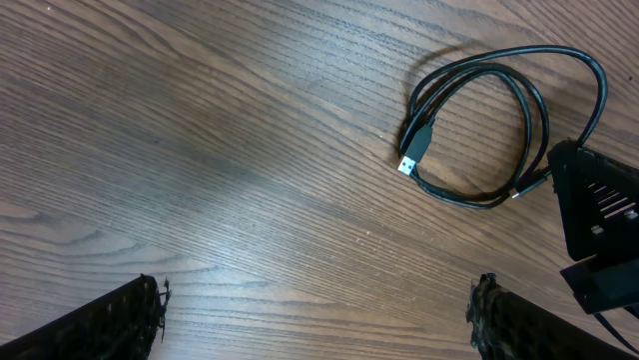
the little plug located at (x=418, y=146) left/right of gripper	Right.
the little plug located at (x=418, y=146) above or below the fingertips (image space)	Above.
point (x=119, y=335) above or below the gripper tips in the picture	Below.
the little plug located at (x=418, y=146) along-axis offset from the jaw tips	6.6 inches.
